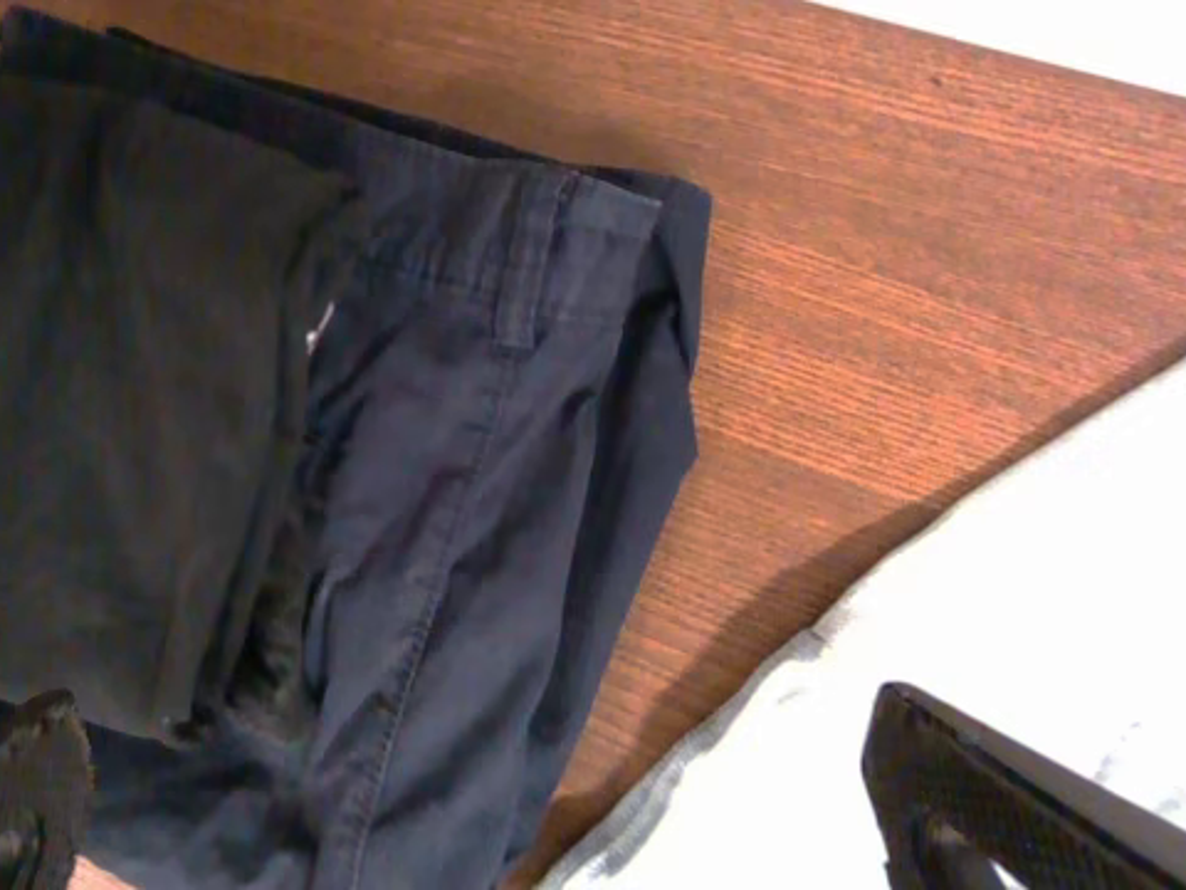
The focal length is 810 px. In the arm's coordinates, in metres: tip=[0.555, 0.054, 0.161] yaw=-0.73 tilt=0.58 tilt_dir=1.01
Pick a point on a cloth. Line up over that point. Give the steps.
Cloth: at (1066, 609)
Going straight down, the gripper lands at: (533, 623)
Gap right in the picture ≈ 0.157 m
Gap up in the picture ≈ 0.003 m
Picture right, in the arm's axes = (cos(yaw), sin(yaw)) = (cos(-0.73), sin(-0.73)) = (0.745, -0.667)
Picture up, in the arm's axes = (-sin(yaw), cos(yaw)) = (0.667, 0.745)
Move = gap right × picture right + gap up × picture up = 0.157 × (0.745, -0.667) + 0.003 × (0.667, 0.745) = (0.119, -0.102) m
New position = tip + move = (0.555, 0.054) + (0.119, -0.102) = (0.674, -0.048) m
Length of the move = √(0.119² + (-0.102)²) = 0.157 m
Lined up before moving (within 0.02 m)? 0.157 ≥ 0.02, so no
